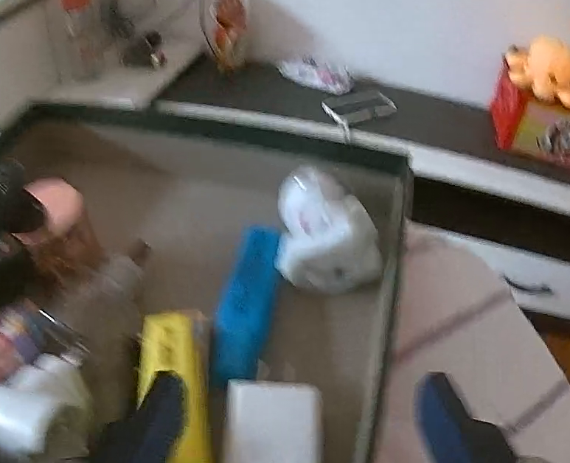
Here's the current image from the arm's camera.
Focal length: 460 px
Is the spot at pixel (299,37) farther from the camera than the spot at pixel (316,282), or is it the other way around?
the spot at pixel (299,37)
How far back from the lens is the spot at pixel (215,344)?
about 8.2 inches
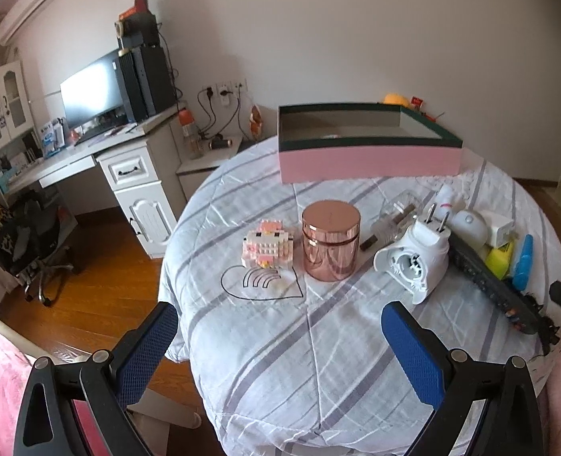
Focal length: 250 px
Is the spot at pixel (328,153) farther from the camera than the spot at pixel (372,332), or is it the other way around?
the spot at pixel (328,153)
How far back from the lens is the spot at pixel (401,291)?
about 6.8 inches
